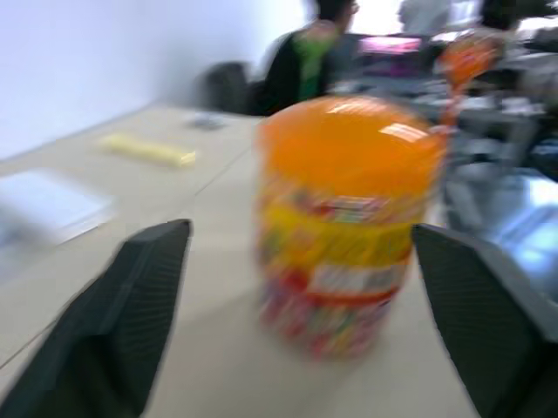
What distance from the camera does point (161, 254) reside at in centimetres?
7.7

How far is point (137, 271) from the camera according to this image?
0.066 metres

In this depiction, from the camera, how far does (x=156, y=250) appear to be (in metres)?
0.075

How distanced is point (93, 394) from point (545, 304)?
0.269ft

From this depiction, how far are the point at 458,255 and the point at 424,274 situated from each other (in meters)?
0.019

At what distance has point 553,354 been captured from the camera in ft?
0.186

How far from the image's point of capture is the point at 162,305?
0.077 metres

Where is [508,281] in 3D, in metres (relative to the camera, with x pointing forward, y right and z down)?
(0.065, 0.044, 0.014)

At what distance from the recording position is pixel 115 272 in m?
0.066

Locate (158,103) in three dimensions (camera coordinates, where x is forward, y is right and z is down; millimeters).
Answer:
(880, -310, -276)

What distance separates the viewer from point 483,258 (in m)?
0.070

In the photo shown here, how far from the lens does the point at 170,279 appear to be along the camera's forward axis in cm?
8.2

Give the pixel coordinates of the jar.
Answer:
[340,234]

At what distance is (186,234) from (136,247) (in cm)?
2.8
